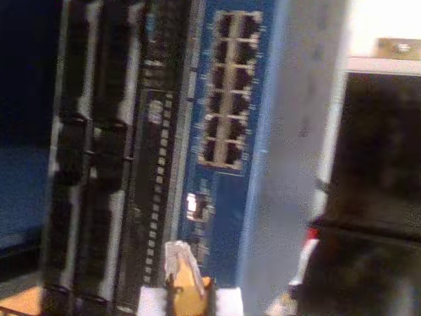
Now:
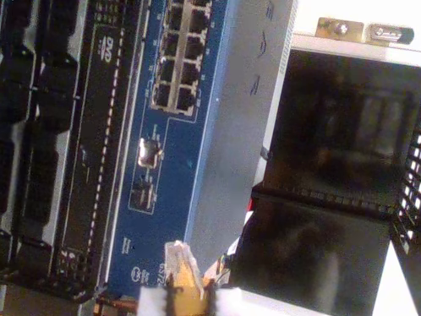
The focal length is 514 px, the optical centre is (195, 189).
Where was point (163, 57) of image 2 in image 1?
[209, 115]
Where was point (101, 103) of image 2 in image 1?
[152, 162]
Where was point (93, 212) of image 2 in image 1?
[146, 267]
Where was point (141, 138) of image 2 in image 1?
[191, 194]
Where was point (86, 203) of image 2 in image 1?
[140, 259]
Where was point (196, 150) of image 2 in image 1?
[245, 204]
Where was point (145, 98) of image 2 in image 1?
[193, 154]
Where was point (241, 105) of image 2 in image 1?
[291, 150]
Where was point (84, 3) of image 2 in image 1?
[134, 71]
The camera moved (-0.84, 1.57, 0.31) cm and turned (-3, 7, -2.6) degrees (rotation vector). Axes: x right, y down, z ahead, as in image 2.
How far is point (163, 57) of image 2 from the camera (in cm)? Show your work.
In image 1: (209, 115)
Lens distortion: small
With the camera's turn undone = (209, 115) rotated by (3, -7, 2.6) degrees = (150, 86)
Disparity in y = 86 − 57 = 29 px
Pixels from centre = 86 − 189 = -103 px
Depth = (focal length × move down − pixels from centre × move ahead) ÷ disparity = (514 × 1.57 − (-103) × 0.31) ÷ 29 = (806.98 − (-31.93)) ÷ 29 = 838.91 ÷ 29 = 28.9 cm
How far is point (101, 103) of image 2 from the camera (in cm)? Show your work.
In image 1: (152, 162)
Lens distortion: small
With the camera's turn undone = (152, 162) rotated by (3, -7, 2.6) degrees = (89, 131)
Disparity in y = 131 − 103 = 28 px
Pixels from centre = 131 − 189 = -58 px
Depth = (focal length × move down − pixels from centre × move ahead) ÷ disparity = (514 × 1.57 − (-58) × 0.31) ÷ 28 = (806.98 − (-17.98)) ÷ 28 = 824.96 ÷ 28 = 29.5 cm
